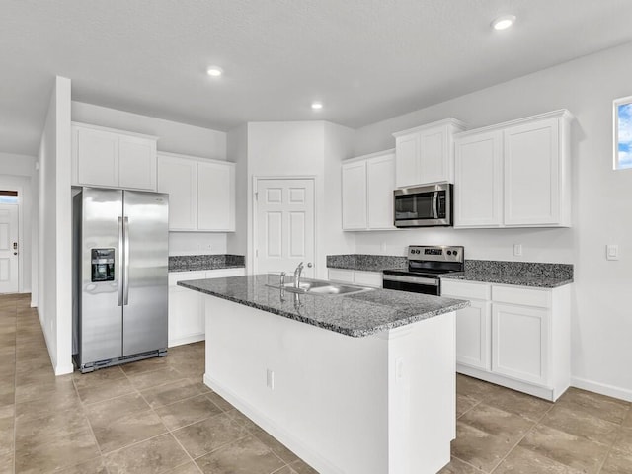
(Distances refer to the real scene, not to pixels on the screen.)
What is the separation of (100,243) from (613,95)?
474 centimetres

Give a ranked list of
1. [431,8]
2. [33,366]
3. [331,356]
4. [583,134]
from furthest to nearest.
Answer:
1. [33,366]
2. [583,134]
3. [431,8]
4. [331,356]

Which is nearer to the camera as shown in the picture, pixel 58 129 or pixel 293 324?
pixel 293 324

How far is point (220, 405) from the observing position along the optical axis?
2.86 meters

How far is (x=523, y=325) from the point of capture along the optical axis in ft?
9.98

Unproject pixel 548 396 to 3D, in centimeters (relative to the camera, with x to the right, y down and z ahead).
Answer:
(185, 127, 294)

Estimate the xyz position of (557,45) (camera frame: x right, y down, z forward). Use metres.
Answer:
(1.91, -1.52, 2.94)

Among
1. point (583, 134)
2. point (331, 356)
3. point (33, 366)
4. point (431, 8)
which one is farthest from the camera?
point (33, 366)

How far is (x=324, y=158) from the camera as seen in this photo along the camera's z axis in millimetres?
4844

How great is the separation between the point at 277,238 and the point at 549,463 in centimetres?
352

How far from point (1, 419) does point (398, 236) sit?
161 inches

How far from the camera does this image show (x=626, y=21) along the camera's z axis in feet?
8.57

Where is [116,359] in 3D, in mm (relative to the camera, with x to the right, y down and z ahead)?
(-2022, 1243, 3750)

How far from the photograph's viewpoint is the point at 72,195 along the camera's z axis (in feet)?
12.9

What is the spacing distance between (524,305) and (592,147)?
1451 millimetres

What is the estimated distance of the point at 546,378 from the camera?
2918 mm

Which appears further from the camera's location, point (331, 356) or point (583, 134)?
point (583, 134)

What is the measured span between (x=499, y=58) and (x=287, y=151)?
2.62 metres

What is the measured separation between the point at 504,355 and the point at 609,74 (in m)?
2.47

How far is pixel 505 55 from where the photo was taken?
310cm

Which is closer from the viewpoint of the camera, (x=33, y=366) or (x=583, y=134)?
(x=583, y=134)

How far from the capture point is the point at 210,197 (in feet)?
16.1

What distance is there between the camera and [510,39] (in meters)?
2.84
